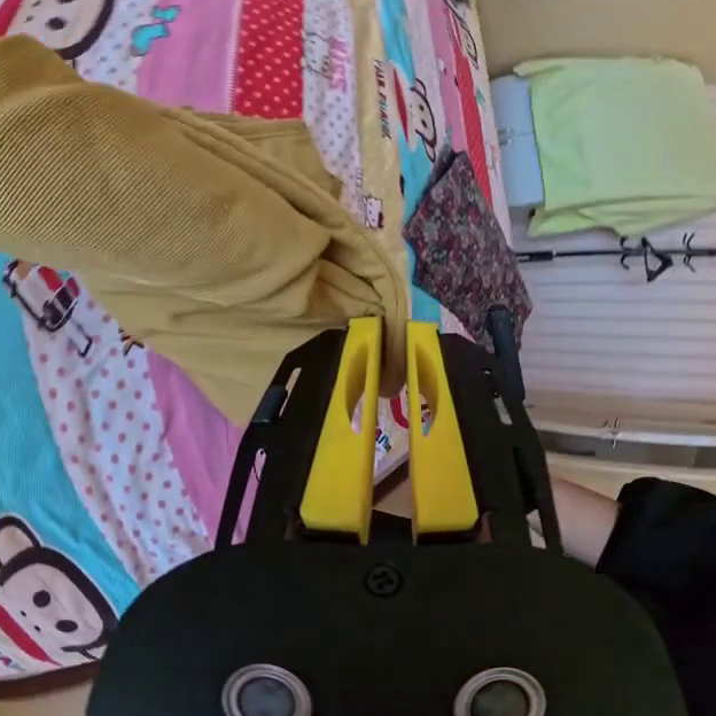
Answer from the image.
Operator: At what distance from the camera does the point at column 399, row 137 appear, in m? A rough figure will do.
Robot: 0.44 m
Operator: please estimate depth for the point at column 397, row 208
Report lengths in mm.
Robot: 450 mm
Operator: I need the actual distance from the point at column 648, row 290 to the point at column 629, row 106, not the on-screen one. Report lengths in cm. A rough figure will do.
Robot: 97 cm
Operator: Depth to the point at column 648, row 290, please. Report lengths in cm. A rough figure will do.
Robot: 125 cm
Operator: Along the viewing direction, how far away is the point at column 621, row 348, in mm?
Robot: 1422 mm
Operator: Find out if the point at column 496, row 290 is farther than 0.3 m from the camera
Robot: yes
